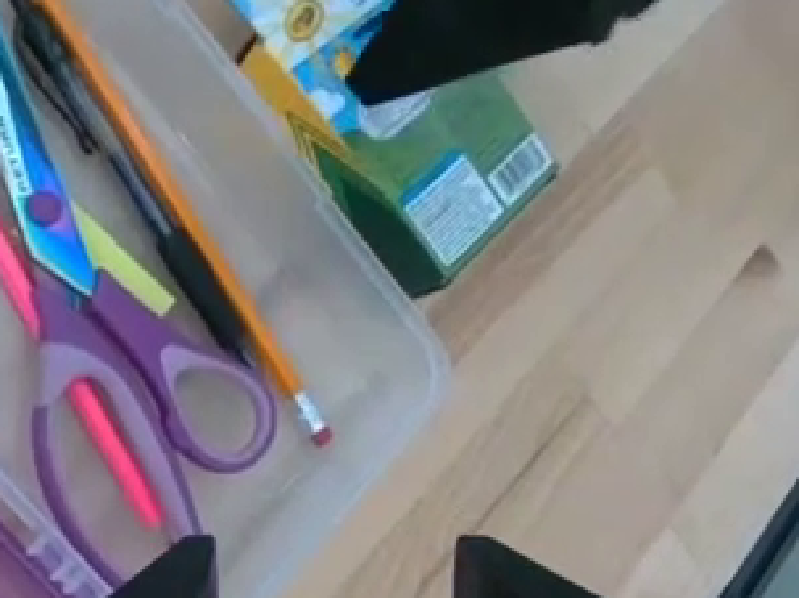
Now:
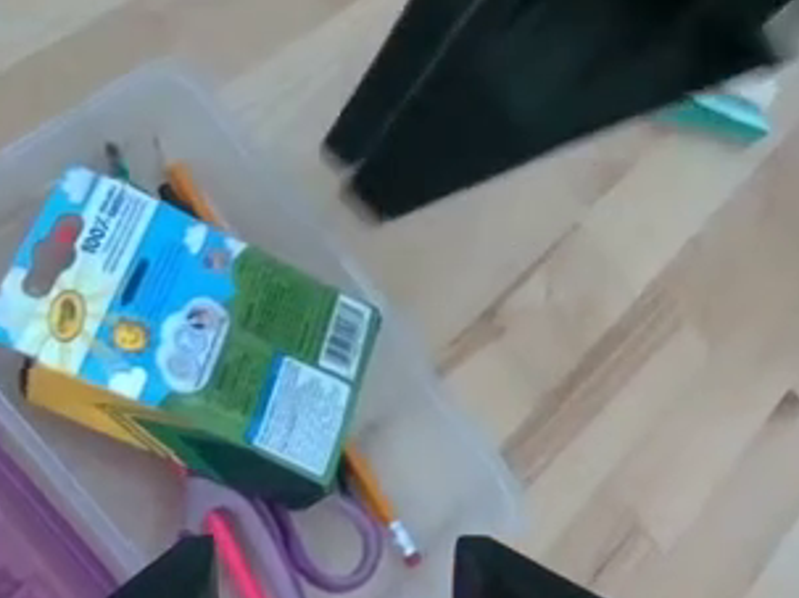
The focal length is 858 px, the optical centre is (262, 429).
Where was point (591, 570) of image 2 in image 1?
[535, 447]
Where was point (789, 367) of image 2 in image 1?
[762, 221]
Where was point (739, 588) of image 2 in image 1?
[696, 466]
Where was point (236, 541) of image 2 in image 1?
[105, 414]
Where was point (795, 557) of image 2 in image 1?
[757, 431]
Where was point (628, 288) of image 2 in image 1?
[583, 126]
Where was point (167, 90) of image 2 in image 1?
out of view
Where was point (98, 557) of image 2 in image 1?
out of view
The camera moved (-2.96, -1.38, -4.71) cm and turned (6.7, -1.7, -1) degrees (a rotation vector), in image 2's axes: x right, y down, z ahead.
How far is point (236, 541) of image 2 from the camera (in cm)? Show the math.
Same point in image 1: (105, 414)
Lens distortion: small
Corrected for the turn = (105, 414) rotated by (-6.7, 1.7, 1) degrees = (130, 512)
Shift in x = 130 - 236 = -106 px
Pixels from centre = 130 - 262 = -132 px
Depth = (focal length * move right - pixels from centre * move ahead) / shift = (858 * (-2.96) - (-132) * (-4.71)) / (-106) = (-2539.68 - 621.72) / (-106) = -3161.4 / (-106) = 29.8 cm
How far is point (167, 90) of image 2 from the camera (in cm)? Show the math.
Same point in image 1: out of view, so can't triangulate
Depth: about 31.7 cm
